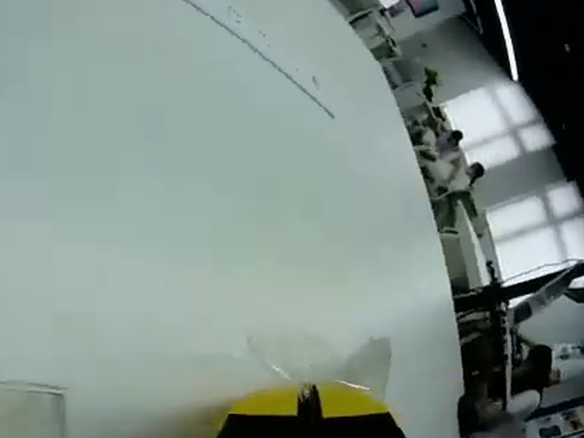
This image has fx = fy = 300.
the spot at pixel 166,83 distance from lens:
151 mm
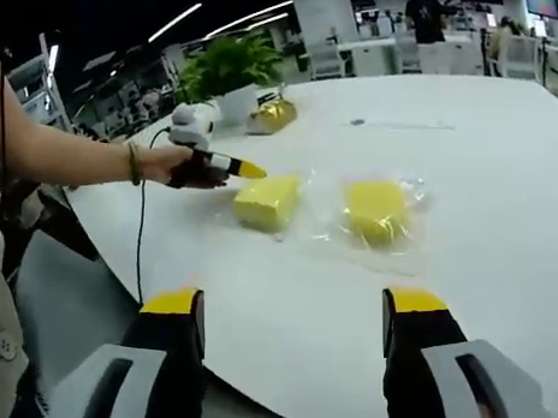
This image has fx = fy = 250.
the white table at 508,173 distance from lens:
285 mm
